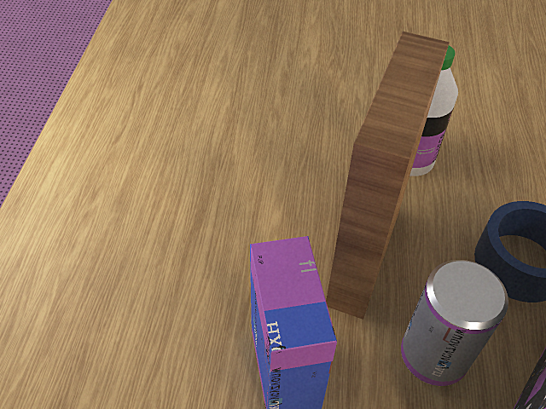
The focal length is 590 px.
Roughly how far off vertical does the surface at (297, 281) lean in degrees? Roughly 90°.
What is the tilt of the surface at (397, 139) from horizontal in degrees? Roughly 0°.
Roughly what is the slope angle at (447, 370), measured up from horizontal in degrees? Roughly 90°.
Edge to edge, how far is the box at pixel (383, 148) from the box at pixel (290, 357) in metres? Roughly 0.033 meters.
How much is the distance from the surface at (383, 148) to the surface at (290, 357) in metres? Roughly 0.165 meters.
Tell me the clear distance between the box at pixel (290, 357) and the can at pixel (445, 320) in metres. Roughly 0.090 meters.
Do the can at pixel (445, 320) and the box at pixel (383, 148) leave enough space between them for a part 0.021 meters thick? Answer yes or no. Yes.
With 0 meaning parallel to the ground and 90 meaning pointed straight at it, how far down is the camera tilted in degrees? Roughly 51°.
